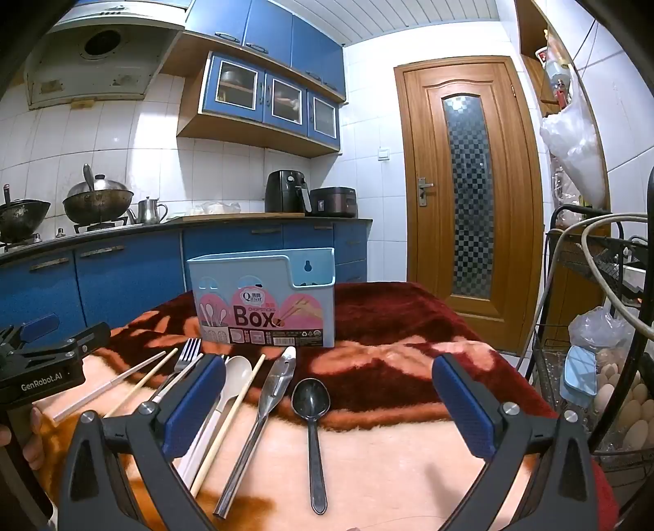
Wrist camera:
Find how much deeper the surface at (468, 132) is than the surface at (319, 450) in this image.
0.999 m
So which is further, the surface at (493, 259) or the surface at (332, 158)?
the surface at (332, 158)
Say how far the surface at (372, 142) is from the surface at (468, 132).
0.667 m
